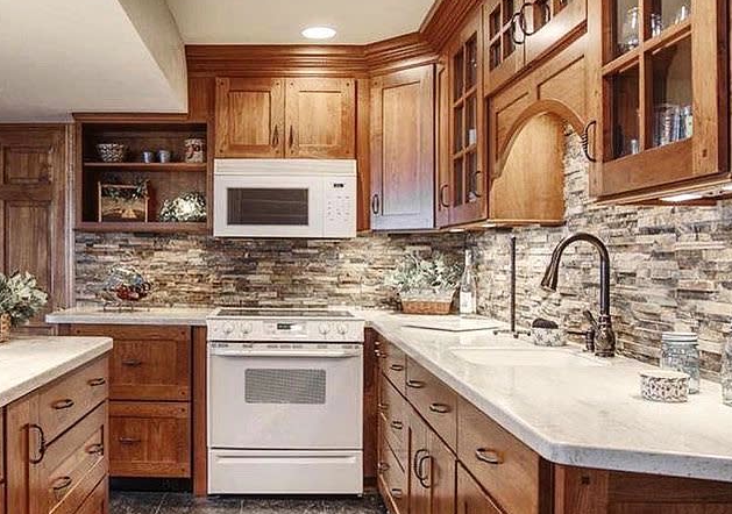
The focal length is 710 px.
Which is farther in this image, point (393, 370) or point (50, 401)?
point (393, 370)

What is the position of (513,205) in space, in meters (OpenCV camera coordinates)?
(0.56, -0.20, 2.82)

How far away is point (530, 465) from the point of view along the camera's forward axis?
1439 millimetres

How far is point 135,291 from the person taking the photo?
374 cm

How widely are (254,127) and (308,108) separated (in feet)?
1.08

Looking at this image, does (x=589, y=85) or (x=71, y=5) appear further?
(x=71, y=5)

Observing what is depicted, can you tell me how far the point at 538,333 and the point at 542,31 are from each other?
1.07 metres

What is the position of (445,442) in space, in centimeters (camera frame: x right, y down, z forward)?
(23, 55, 219)

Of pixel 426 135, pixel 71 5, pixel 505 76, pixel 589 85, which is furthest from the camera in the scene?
pixel 426 135

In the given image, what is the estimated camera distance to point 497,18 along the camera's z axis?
106 inches

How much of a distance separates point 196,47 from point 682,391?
3102mm

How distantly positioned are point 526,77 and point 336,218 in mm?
1763

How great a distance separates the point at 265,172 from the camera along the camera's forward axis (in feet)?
12.7

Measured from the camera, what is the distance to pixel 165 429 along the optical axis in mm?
3602

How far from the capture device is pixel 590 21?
176 cm

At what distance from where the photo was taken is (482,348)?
8.56 feet

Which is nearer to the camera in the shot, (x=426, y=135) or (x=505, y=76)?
(x=505, y=76)

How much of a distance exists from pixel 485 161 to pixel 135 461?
2.30m

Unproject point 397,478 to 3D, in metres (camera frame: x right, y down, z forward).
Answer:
(0.12, 0.93, 3.07)

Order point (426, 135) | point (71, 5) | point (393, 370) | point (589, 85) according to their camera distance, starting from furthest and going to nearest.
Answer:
point (426, 135) > point (393, 370) > point (71, 5) > point (589, 85)

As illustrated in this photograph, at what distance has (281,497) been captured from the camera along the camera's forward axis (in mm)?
3621

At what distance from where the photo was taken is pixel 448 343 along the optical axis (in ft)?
8.94

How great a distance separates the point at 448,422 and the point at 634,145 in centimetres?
95
